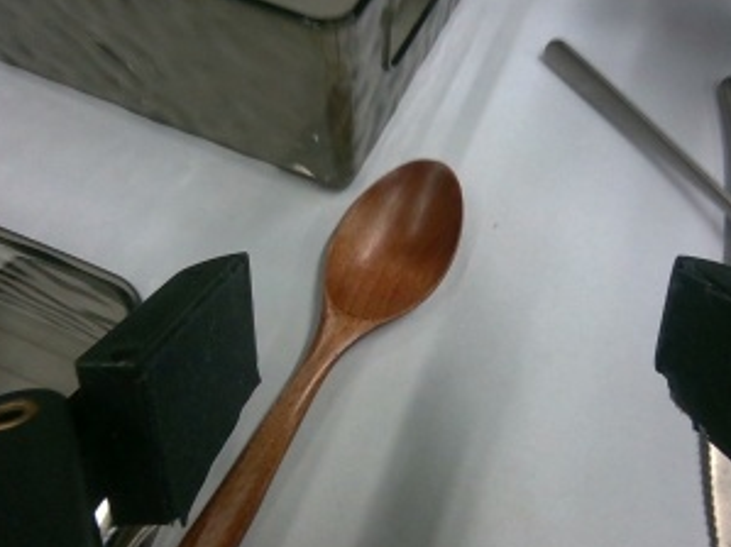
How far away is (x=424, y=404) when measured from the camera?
0.173 m

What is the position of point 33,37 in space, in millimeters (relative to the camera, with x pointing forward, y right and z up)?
(206, -123, 88)

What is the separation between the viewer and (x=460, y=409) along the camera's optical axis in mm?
172

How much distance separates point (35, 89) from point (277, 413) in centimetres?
17.5

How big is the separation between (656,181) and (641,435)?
107 millimetres

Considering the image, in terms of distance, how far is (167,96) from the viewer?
0.202 m

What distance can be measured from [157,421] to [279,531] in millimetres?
105

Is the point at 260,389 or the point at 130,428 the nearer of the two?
the point at 130,428

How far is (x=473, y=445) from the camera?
6.57 inches

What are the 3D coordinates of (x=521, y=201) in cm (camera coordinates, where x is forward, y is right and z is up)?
(20.7, 6.3, 2.9)

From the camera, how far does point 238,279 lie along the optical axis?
3.57 inches

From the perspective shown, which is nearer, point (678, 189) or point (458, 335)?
point (458, 335)

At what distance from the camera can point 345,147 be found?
0.620 ft

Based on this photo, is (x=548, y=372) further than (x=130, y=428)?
Yes

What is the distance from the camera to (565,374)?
177 millimetres

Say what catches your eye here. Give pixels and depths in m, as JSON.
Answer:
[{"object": "wooden spoon", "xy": [380, 291], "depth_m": 0.180}]

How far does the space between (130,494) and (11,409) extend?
0.059 ft

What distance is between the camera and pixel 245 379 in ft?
0.307
